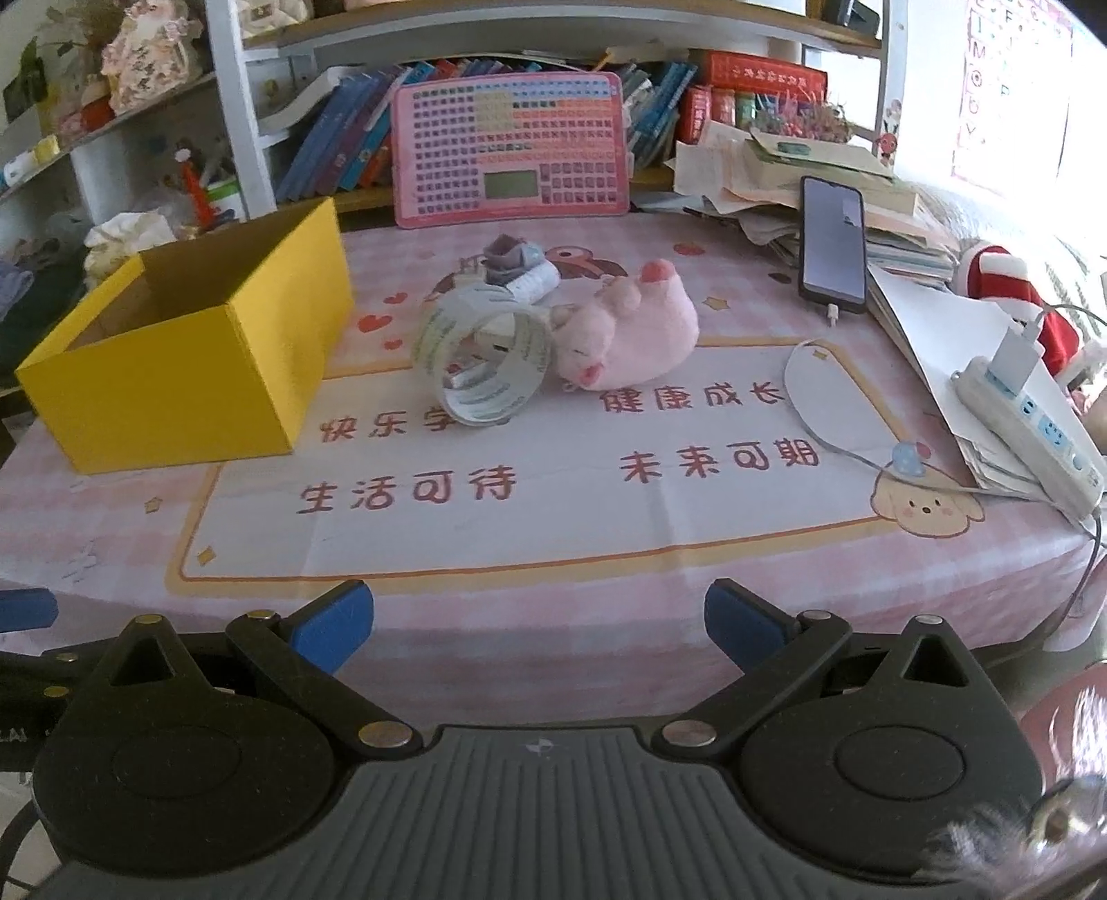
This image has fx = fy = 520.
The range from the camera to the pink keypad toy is 60 centimetres.
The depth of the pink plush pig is 32 centimetres.
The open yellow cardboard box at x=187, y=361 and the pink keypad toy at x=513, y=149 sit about 52 centimetres from each other.
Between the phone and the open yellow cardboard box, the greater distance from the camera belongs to the phone.
